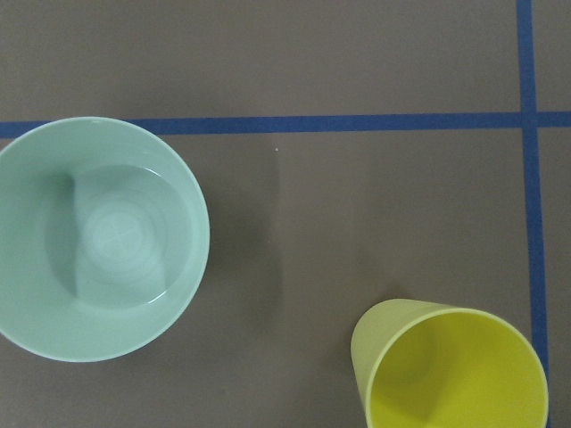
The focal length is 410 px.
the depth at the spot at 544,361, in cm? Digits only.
25.4

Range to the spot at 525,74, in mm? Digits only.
259

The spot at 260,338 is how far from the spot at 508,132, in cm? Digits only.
19.9

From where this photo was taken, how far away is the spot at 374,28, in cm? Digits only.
25.7

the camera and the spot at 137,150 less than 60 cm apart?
Yes

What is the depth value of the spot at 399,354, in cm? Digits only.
24.8

